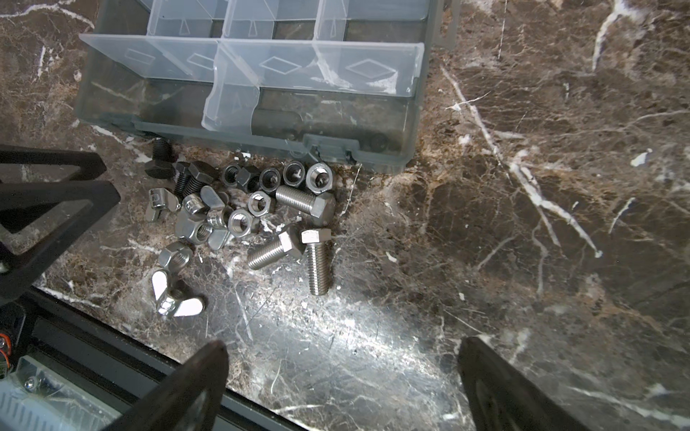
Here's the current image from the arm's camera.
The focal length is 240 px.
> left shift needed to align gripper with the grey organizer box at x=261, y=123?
yes
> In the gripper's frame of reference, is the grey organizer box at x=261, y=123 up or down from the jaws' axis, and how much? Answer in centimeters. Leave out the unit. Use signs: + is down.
-5.5
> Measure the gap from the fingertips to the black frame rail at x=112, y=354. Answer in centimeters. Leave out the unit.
28.6
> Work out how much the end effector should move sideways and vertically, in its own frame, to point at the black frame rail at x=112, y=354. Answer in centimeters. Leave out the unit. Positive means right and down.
-23.0, 14.0
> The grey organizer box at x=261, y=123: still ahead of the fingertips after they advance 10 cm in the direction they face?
yes
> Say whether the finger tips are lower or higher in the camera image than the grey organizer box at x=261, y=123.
lower
